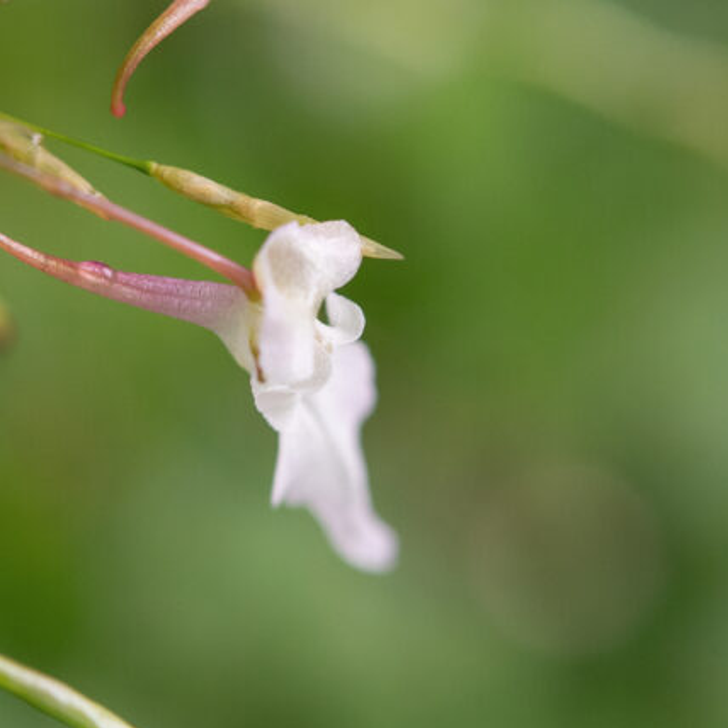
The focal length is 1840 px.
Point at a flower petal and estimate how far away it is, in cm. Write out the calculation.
Pixel: (335, 461)
Edge pixels: (335, 351), (352, 565)
Span in the image = √((352 - 335)² + (565 - 351)²) = 215 px
Physical span ≈ 1.0 cm
Distance from the camera = focal length × physical span / span in the image = 1840 × 1.0 / 215 = 8.6 cm
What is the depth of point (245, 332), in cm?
7.2
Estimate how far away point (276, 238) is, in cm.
6.8
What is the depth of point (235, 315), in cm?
7.2
